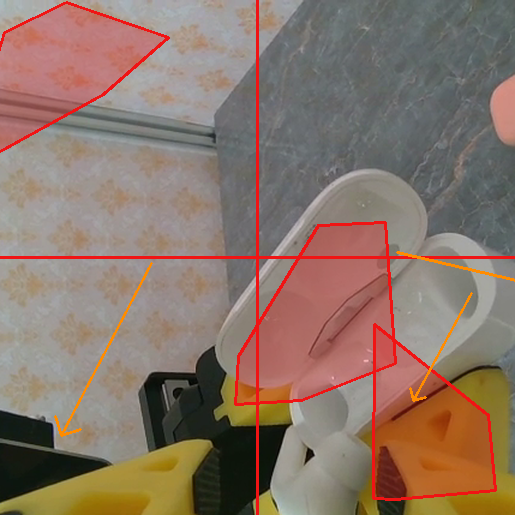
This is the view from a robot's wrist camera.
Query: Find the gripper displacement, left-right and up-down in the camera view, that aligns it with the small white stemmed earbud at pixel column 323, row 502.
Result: right by 0.2 inches, then down by 0.2 inches
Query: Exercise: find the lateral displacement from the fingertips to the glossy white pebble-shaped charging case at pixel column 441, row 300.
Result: right by 1.1 inches
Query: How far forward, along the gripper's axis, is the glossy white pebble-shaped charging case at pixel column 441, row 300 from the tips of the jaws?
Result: ~0.6 inches
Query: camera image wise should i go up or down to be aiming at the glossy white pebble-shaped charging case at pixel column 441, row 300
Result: up
